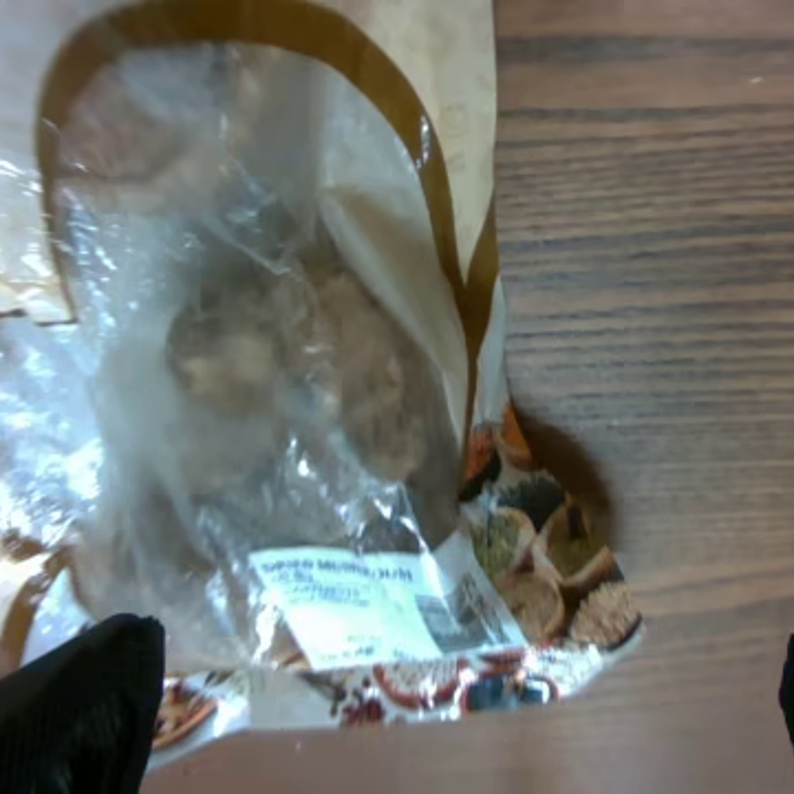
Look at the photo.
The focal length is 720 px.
the snack bag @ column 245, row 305 L/R of the jaws: left
forward gap from the jaw tips along the approach axis to the snack bag: 43 mm
the snack bag offset above or below gripper aim (wrist camera): up by 35 mm
